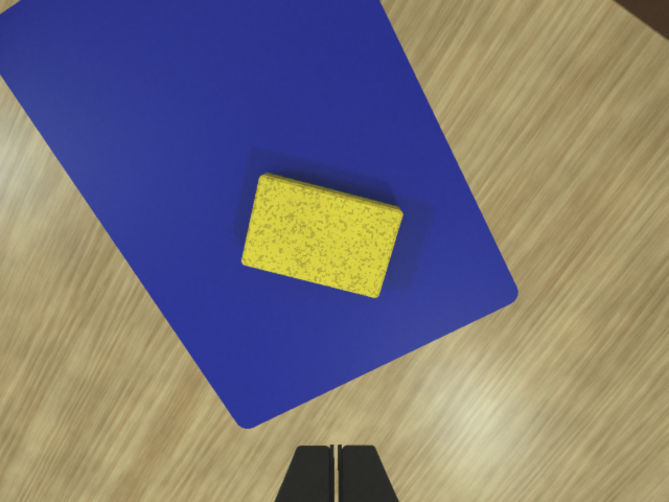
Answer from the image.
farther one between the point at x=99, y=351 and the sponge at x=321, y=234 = the point at x=99, y=351
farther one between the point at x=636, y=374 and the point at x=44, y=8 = the point at x=636, y=374
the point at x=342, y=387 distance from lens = 17.1in
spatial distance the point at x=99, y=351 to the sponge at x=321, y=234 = 9.2in
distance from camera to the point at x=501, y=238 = 15.6in
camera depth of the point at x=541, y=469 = 17.8in
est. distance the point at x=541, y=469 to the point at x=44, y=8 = 22.7in
